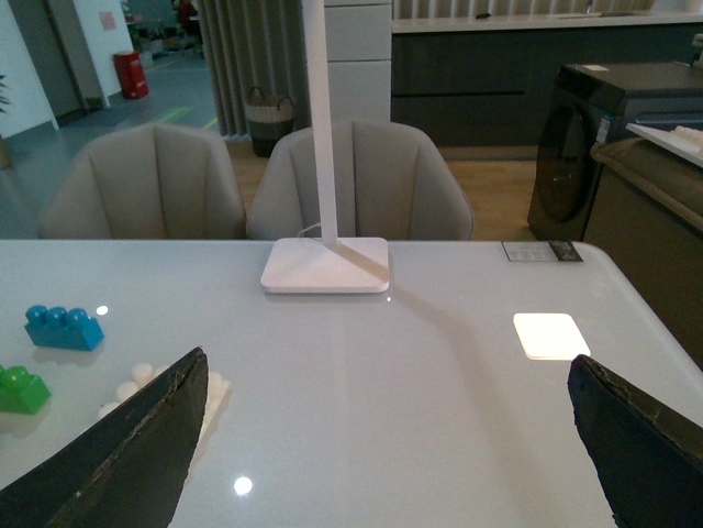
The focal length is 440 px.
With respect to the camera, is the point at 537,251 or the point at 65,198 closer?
the point at 537,251

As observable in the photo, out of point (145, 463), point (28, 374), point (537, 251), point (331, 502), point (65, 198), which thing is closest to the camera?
point (145, 463)

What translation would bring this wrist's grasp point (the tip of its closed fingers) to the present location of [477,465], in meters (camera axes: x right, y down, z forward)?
(0.128, 0.191, 0.372)

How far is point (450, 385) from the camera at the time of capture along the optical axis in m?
0.57

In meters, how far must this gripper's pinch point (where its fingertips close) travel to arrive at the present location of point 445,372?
0.52

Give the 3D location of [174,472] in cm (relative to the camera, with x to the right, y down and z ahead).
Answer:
(-3.4, 3.9, 8.4)

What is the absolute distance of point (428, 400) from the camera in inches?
21.64

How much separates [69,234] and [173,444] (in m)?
1.10

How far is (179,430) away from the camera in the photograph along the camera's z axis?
3.34 inches

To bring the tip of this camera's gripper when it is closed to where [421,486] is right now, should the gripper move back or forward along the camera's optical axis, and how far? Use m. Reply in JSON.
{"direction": "forward", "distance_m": 0.354}

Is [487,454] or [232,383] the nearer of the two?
[487,454]

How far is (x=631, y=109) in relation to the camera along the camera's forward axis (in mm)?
1587

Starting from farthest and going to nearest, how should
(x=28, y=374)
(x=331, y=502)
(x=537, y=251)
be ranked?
(x=537, y=251) → (x=28, y=374) → (x=331, y=502)

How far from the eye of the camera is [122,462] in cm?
6.8

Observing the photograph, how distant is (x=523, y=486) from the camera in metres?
0.45

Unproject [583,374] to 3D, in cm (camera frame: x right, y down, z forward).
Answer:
(5.0, 2.3, 9.4)

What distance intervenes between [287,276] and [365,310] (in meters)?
0.15

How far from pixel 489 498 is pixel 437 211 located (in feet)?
2.16

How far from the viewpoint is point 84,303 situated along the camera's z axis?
0.72 metres

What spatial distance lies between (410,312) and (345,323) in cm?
10.6

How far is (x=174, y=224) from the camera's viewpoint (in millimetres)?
1094

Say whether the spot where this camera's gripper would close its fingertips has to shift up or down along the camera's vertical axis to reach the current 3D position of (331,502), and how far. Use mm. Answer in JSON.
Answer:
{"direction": "down", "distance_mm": 215}

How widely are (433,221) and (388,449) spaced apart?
2.011 feet

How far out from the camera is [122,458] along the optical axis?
0.222 ft

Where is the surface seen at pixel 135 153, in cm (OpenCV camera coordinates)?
(-52.1, -27.9, 104.8)

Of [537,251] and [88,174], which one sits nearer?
[537,251]

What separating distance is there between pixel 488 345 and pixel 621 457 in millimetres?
573
